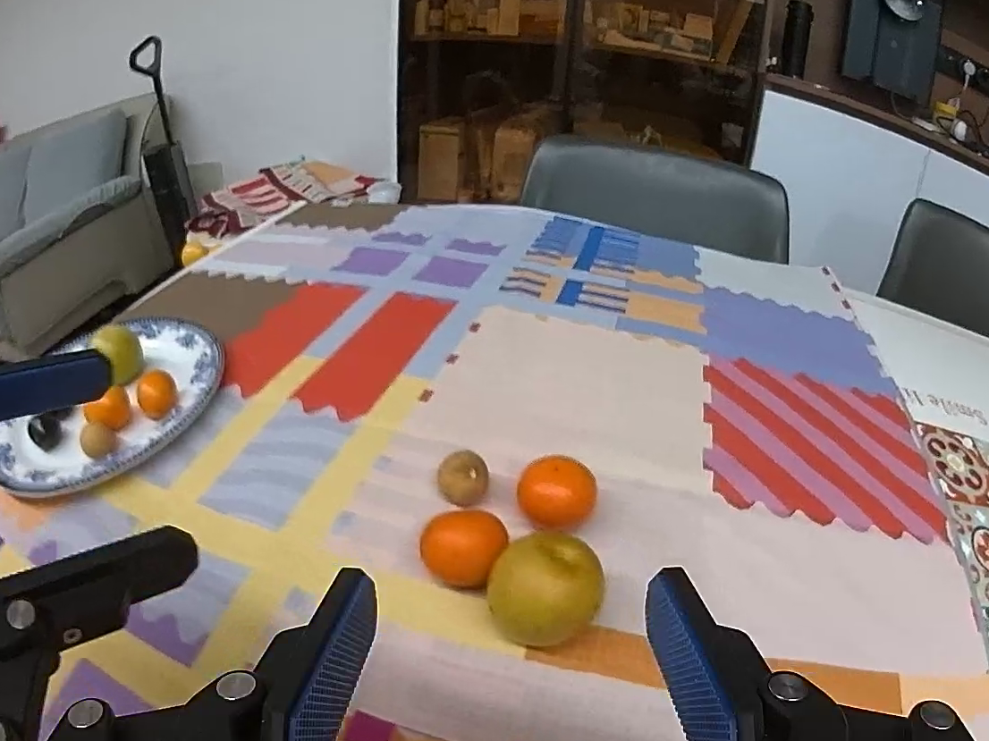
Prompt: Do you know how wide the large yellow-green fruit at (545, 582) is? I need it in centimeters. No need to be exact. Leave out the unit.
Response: 5

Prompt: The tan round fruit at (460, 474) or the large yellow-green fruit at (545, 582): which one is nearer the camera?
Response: large yellow-green fruit

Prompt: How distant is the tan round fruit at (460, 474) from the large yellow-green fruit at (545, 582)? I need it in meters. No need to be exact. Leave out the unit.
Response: 0.09

